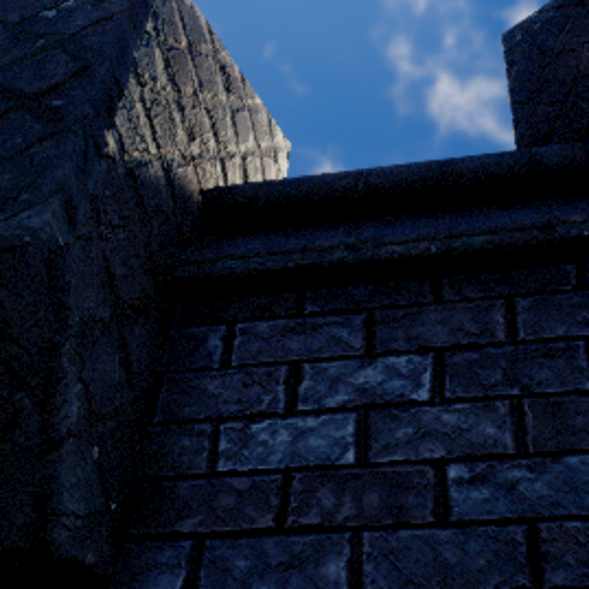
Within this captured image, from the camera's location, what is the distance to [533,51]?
261 cm

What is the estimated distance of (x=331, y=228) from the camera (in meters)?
2.13

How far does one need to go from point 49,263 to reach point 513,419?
1083 mm

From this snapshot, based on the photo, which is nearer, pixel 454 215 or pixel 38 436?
pixel 38 436

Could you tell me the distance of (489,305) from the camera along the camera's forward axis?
1.77m

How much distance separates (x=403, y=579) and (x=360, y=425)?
38 centimetres

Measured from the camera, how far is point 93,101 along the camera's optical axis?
6.16 ft

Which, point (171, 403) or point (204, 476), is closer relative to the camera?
point (204, 476)

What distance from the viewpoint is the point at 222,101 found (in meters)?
2.64

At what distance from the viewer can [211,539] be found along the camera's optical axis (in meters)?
1.60

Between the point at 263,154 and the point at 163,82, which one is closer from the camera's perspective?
the point at 163,82

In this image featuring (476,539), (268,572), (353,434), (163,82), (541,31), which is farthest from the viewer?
(541,31)

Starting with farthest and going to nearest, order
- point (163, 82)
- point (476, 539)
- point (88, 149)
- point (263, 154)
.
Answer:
1. point (263, 154)
2. point (163, 82)
3. point (88, 149)
4. point (476, 539)

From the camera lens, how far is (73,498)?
1.52m

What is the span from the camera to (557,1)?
2.59 m

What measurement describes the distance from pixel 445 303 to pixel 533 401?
14.5 inches

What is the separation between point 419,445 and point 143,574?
2.25 ft

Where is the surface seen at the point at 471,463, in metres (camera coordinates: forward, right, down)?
(1.53, 0.41, 0.38)

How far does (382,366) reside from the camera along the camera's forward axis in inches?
68.9

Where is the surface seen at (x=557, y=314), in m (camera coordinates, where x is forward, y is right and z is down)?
(1.69, 0.67, 0.05)

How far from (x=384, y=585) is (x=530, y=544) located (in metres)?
0.32

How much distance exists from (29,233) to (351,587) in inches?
40.7

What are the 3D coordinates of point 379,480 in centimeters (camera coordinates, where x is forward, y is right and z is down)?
(157, 20, 43)
